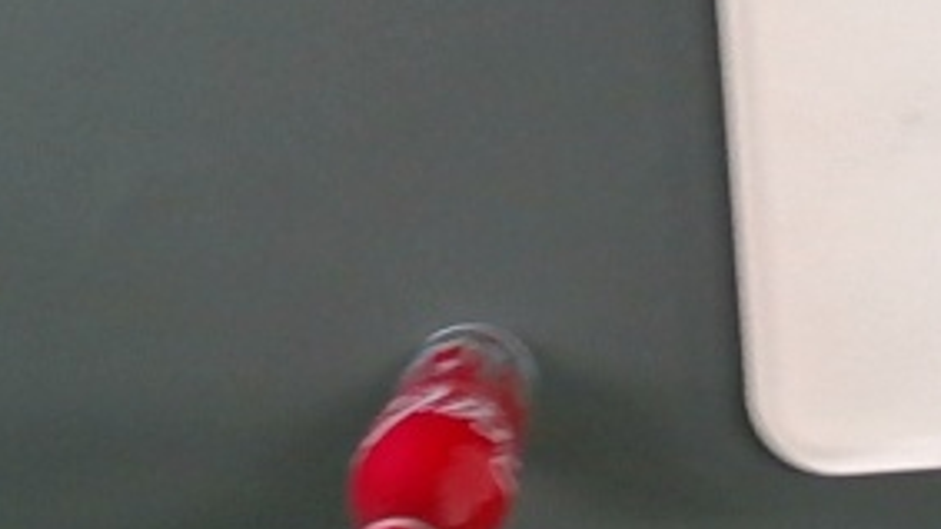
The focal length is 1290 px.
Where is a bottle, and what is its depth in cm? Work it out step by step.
Location: (430, 487)
Edge pixels: (362, 439), (501, 525)
Size in pixels = √((501 − 362)² + (525 − 439)²) = 163 px
True size ≈ 5.1 cm
Distance = focal length × true size ÷ size in pixels = 1290 × 5.1 ÷ 163 = 40.4 cm
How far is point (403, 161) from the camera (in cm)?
50.1
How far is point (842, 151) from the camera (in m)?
0.490
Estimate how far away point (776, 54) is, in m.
0.486
